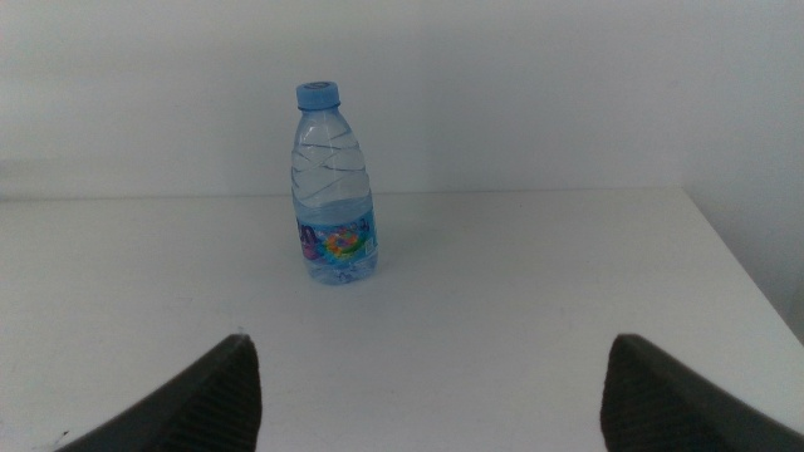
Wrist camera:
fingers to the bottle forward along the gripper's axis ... 32.9 centimetres
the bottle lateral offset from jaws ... left by 6.1 centimetres
